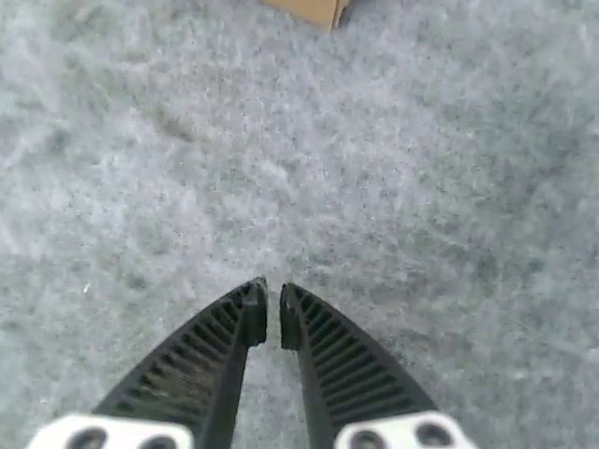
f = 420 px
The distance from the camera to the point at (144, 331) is 16 centimetres.
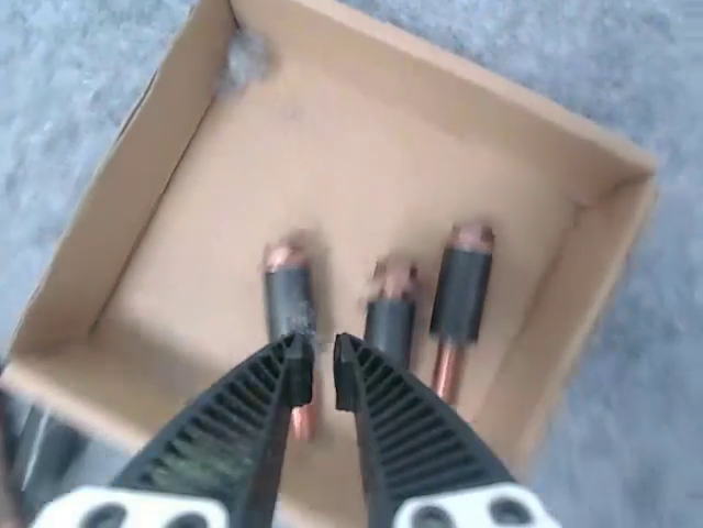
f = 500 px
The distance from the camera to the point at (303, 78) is 23 centimetres.
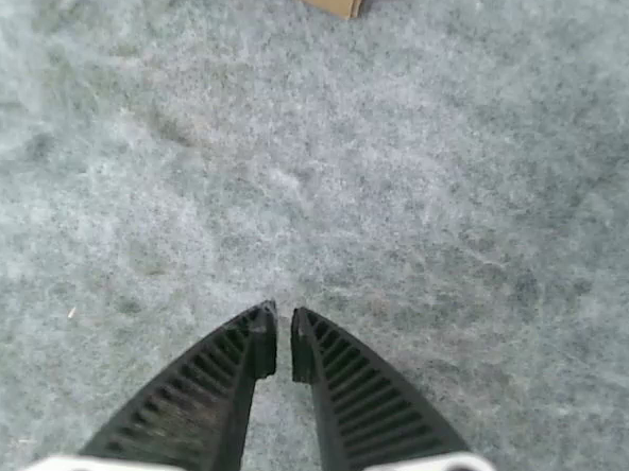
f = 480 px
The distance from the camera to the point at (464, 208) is 16 centimetres.
